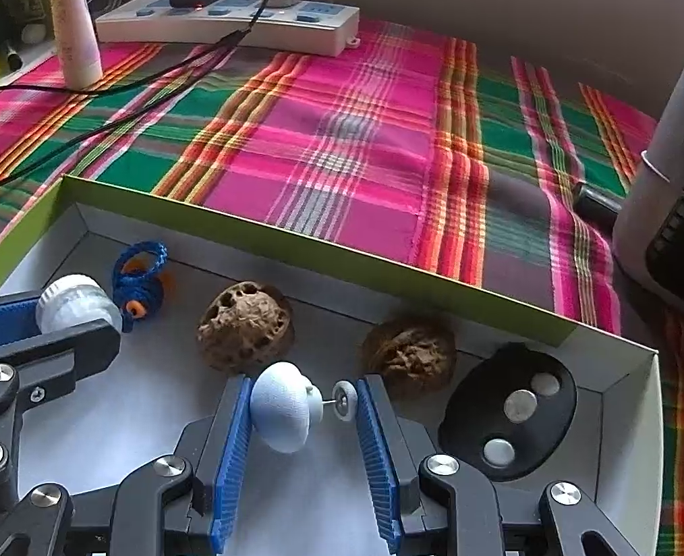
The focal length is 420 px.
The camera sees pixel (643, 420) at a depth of 4.2 inches.
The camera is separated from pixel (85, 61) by 9.5 inches.
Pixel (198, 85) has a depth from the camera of 10.0 inches.
